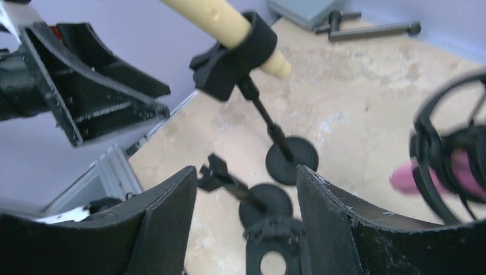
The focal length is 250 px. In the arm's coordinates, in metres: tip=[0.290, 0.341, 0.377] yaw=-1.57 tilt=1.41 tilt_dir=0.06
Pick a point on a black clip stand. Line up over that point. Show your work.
Black clip stand: at (222, 67)
Where the gripper would land: (289, 234)
Error right in the picture ≈ -0.036 m
Error up in the picture ≈ 0.149 m
Picture right, in the arm's axes = (cos(yaw), sin(yaw)) = (cos(-1.57), sin(-1.57)) = (0.001, -1.000)
Picture up, in the arm's axes = (-sin(yaw), cos(yaw)) = (1.000, 0.001)
Move = error right × picture right + error up × picture up = -0.036 × (0.001, -1.000) + 0.149 × (1.000, 0.001) = (0.149, 0.036) m
Target = tip + move = (0.290, 0.341) + (0.149, 0.036) = (0.439, 0.377) m
Length of the move = √(0.149² + 0.036²) = 0.153 m
Lined up before the move (within 0.02 m)? 0.153 ≥ 0.02, so no
